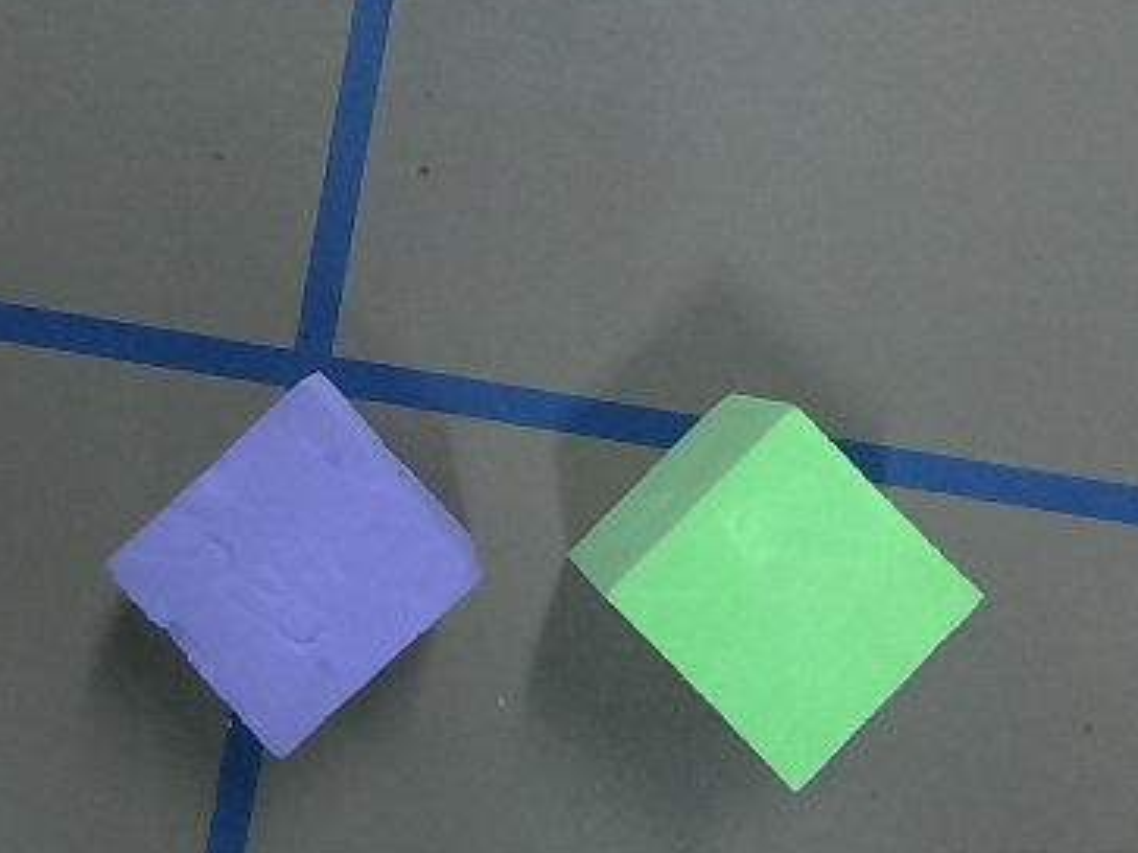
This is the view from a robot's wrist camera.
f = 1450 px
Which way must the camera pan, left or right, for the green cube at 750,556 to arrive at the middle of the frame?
Right.
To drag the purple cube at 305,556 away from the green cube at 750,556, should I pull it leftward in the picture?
Yes.
